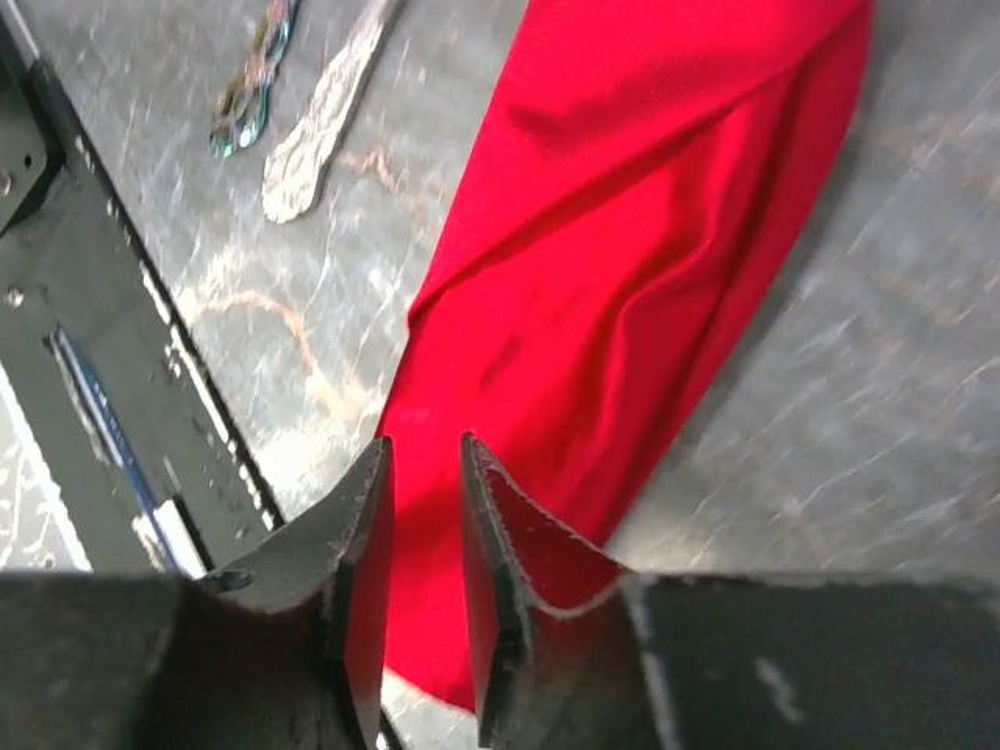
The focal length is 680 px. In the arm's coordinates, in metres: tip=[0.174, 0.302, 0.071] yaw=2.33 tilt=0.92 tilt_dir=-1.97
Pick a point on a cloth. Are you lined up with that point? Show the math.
Cloth: pixel (664, 128)
Going straight down, the gripper lands at: (506, 426)
Offset right in the picture ≈ 0.043 m
Offset up in the picture ≈ 0.075 m
Picture right, in the arm's axes = (cos(yaw), sin(yaw)) = (cos(2.33), sin(2.33)) = (-0.688, 0.725)
Picture up, in the arm's axes = (-sin(yaw), cos(yaw)) = (-0.725, -0.688)
Move = offset right × picture right + offset up × picture up = 0.043 × (-0.688, 0.725) + 0.075 × (-0.725, -0.688) = (-0.084, -0.020) m
Target = tip + move = (0.174, 0.302) + (-0.084, -0.020) = (0.090, 0.282) m
Distance to move = √((-0.084)² + (-0.020)²) = 0.086 m
Lined up (within 0.02 m)? 0.086 ≥ 0.02, so no
